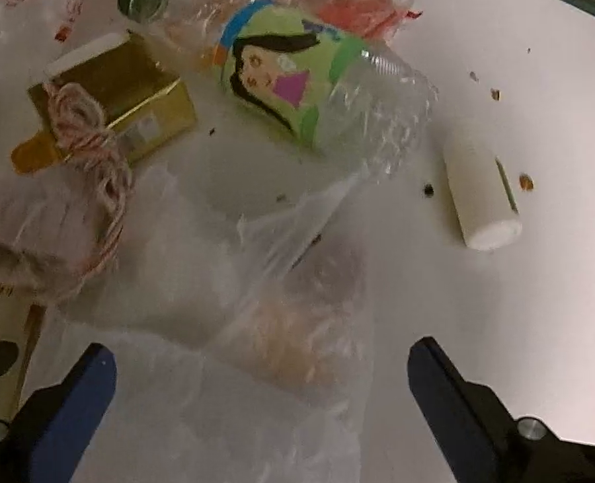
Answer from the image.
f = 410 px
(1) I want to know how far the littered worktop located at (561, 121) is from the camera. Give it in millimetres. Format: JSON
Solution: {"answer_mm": 253}
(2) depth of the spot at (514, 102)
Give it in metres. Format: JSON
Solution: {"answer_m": 0.255}
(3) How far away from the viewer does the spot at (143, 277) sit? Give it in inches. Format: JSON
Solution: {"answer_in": 7.2}
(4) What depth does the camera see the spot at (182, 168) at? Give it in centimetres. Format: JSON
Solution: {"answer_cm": 21.6}
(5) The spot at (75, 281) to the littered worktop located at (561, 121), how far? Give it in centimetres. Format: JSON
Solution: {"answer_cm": 33.5}
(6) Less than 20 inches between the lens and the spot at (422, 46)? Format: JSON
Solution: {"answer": true}
